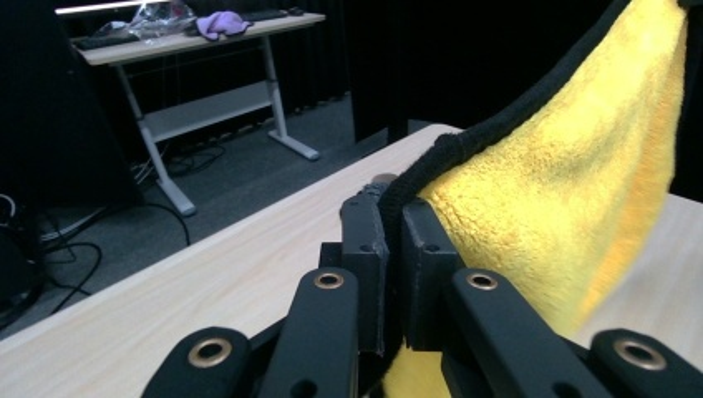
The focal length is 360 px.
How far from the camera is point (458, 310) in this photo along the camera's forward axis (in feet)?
0.222

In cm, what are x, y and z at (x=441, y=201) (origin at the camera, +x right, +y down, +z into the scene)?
(2.7, 0.1, 10.9)

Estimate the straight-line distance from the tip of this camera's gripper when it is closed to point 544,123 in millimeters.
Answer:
70

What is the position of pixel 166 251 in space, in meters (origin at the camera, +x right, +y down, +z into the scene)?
(-0.824, 0.231, 1.596)

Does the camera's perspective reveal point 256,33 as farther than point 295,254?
Yes

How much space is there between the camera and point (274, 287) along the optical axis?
1.402 feet

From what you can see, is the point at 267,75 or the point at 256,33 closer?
the point at 256,33

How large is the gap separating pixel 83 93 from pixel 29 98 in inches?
8.59

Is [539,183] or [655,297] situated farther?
[655,297]

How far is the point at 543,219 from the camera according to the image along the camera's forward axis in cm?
11.8

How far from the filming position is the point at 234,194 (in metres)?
1.924

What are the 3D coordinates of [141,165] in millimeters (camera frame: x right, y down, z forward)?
(-1221, -200, 2081)

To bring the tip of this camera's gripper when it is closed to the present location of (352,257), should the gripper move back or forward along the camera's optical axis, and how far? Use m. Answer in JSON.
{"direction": "back", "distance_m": 0.035}

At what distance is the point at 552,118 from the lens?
129 mm

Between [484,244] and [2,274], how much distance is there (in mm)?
1700

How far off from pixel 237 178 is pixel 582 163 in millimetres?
2071

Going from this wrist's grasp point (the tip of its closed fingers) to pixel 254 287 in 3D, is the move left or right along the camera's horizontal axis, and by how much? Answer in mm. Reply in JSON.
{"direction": "left", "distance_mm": 126}

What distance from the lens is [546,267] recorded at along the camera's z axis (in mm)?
120

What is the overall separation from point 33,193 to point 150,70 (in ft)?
2.620

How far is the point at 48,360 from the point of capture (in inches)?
14.52

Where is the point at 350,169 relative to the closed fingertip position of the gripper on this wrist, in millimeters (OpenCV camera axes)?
(-12, -60, 535)

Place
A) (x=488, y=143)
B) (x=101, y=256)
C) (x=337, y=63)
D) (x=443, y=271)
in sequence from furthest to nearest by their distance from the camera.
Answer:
1. (x=337, y=63)
2. (x=101, y=256)
3. (x=488, y=143)
4. (x=443, y=271)

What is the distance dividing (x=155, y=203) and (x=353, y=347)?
212.3cm

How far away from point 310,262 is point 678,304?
403 millimetres

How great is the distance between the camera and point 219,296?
424 millimetres

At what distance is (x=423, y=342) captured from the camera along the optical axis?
0.080 meters

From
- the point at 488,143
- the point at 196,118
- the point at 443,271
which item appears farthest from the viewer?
the point at 196,118
